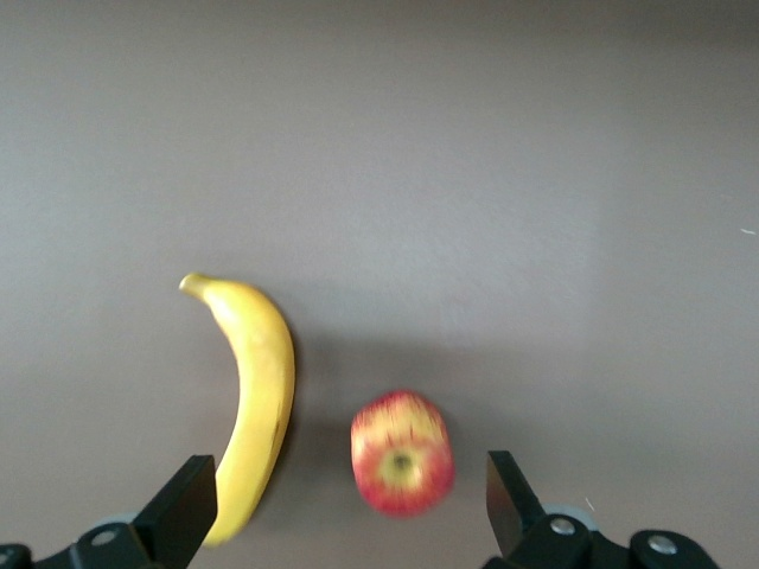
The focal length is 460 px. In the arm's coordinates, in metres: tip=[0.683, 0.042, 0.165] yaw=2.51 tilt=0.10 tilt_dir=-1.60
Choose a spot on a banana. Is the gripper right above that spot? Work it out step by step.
Banana: pixel (255, 392)
Where the gripper would land: (383, 374)
Offset right in the image ~ -0.083 m
Offset up in the image ~ -0.005 m
Image right, in the arm's axes = (cos(yaw), sin(yaw)) = (cos(2.51), sin(2.51)) = (-0.807, 0.590)
Image up, in the arm's axes = (-sin(yaw), cos(yaw)) = (-0.590, -0.807)
Move = offset right * image right + offset up * image up = -0.083 * (-0.807, 0.590) + (-0.005) * (-0.590, -0.807) = (0.070, -0.045) m
Target = tip + move = (0.683, 0.042) + (0.070, -0.045) = (0.753, -0.003) m
Distance to move = sqrt(0.070**2 + (-0.045)**2) = 0.083 m
Lined up (within 0.02 m)? 0.083 >= 0.02, so no
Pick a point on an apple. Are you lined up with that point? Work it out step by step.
Apple: pixel (402, 453)
Where the gripper would land: (383, 374)
Offset right in the image ~ 0.014 m
Offset up in the image ~ -0.041 m
Image right, in the arm's axes = (cos(yaw), sin(yaw)) = (cos(2.51), sin(2.51)) = (-0.807, 0.590)
Image up, in the arm's axes = (-sin(yaw), cos(yaw)) = (-0.590, -0.807)
Move = offset right * image right + offset up * image up = 0.014 * (-0.807, 0.590) + (-0.041) * (-0.590, -0.807) = (0.013, 0.041) m
Target = tip + move = (0.683, 0.042) + (0.013, 0.041) = (0.696, 0.083) m
Distance to move = sqrt(0.013**2 + 0.041**2) = 0.043 m
Lined up (within 0.02 m)? 0.043 >= 0.02, so no
